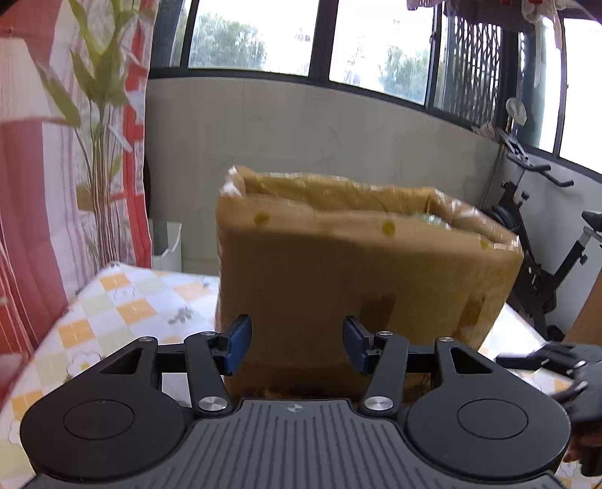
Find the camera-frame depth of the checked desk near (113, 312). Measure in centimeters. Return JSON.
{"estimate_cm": 37.6}

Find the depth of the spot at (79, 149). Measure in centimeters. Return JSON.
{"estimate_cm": 38.0}

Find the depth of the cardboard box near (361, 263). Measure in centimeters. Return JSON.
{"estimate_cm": 19.4}

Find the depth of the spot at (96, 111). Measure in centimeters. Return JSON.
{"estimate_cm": 39.5}

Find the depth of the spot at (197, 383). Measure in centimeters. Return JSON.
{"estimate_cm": 6.7}

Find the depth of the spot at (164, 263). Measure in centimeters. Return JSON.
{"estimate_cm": 85.4}

